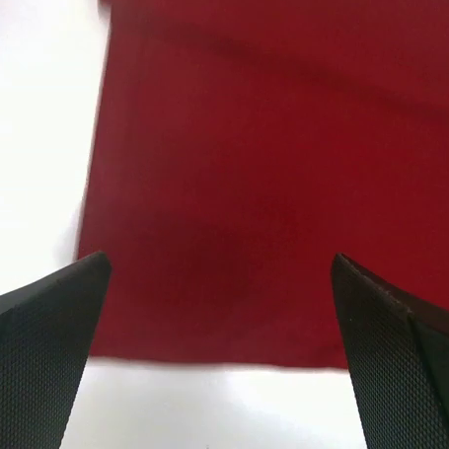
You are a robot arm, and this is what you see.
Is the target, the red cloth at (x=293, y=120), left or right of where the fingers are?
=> Right.
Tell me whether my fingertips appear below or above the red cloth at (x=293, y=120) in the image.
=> Below.
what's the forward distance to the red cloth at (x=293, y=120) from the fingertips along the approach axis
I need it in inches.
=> ~6.4 inches.
